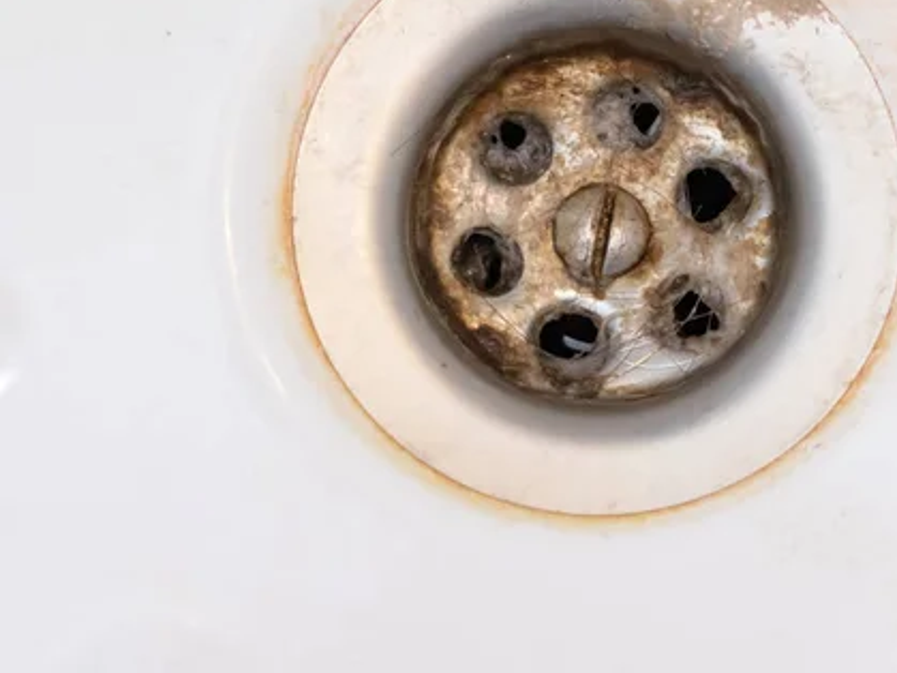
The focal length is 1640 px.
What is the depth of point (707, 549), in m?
0.177
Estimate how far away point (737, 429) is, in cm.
17.4
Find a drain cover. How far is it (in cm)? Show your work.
Pixel: (596, 221)
Endpoints: (412, 213), (776, 234)
Size in the image = √((776 - 412)² + (234 - 213)²) = 365 px
True size ≈ 4.0 cm
Distance from the camera = focal length × true size / size in the image = 1640 × 4.0 / 365 = 18.0 cm
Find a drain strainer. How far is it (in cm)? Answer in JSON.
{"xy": [600, 211], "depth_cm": 17.7}
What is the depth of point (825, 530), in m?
0.177
